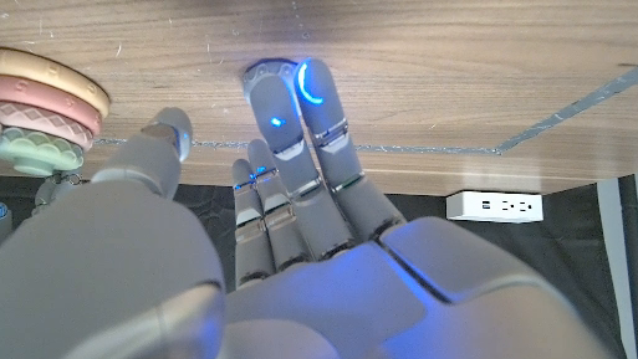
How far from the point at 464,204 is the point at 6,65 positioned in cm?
62.6

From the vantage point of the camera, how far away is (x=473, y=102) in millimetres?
257

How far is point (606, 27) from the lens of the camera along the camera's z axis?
180mm

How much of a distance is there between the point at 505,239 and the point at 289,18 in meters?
0.61

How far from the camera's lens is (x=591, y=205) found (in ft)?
1.84

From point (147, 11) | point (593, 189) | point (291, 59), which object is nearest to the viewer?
point (147, 11)

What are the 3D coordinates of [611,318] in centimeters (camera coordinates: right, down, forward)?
(48.5, 21.8, 51.6)

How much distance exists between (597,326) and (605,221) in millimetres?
165

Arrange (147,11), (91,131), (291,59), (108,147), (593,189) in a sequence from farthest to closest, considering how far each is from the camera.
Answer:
(593,189) > (108,147) > (91,131) > (291,59) > (147,11)

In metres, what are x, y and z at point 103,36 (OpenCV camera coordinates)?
(-0.145, -0.088, 0.178)

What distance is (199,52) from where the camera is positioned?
0.20 meters

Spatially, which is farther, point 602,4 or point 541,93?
point 541,93

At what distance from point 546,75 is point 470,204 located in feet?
1.20

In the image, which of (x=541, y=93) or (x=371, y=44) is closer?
(x=371, y=44)

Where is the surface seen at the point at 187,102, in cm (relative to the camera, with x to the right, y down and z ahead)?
(-12.8, -6.8, 26.1)

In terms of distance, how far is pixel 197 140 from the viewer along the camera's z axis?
35.6cm

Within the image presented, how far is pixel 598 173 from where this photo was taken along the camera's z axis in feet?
1.42

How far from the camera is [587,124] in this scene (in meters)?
0.29

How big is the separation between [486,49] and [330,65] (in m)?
0.10

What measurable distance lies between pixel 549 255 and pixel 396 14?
600mm

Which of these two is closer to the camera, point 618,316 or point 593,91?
point 593,91

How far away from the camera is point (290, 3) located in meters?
0.16

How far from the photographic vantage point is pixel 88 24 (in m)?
0.17
